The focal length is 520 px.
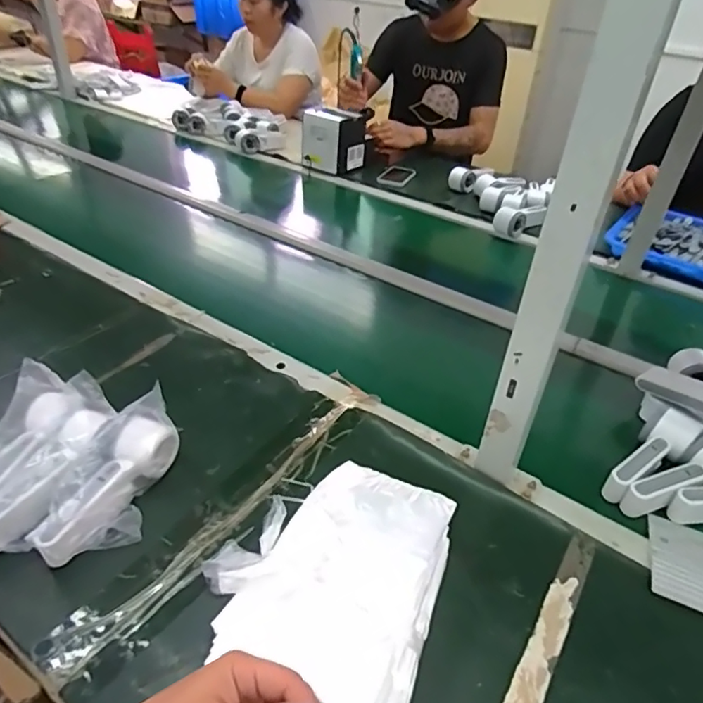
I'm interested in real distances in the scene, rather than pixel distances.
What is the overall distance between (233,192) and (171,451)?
1359mm

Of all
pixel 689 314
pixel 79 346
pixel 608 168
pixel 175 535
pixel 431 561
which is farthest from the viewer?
pixel 689 314

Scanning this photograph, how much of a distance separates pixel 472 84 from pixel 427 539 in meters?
1.513

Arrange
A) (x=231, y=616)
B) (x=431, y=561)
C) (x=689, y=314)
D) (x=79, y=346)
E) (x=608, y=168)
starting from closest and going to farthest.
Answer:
1. (x=608, y=168)
2. (x=231, y=616)
3. (x=431, y=561)
4. (x=79, y=346)
5. (x=689, y=314)

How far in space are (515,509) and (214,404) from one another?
1.294 feet

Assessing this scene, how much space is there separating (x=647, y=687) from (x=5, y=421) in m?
0.669

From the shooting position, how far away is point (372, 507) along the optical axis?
0.528m

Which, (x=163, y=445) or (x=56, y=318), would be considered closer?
(x=163, y=445)

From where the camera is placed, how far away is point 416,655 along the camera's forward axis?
42.9 cm

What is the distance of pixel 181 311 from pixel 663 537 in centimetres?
72.7

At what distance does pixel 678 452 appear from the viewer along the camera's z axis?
617mm

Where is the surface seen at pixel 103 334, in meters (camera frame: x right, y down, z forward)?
(-0.374, -0.026, 0.801)

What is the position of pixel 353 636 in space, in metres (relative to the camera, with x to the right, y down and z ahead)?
(0.002, 0.229, 0.426)

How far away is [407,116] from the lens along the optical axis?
5.648 feet

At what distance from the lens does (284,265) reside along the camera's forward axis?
273.1 centimetres

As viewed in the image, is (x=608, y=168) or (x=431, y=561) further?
(x=431, y=561)

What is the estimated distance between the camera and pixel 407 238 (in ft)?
6.680

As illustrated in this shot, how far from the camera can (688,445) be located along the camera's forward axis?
61.7 centimetres

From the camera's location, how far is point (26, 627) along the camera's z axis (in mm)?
474

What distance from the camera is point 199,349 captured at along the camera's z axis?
768 mm

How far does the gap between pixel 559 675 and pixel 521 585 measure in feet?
0.264

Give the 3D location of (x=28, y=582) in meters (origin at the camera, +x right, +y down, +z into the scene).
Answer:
(-0.301, 0.215, 0.502)

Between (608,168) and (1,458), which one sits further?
(1,458)
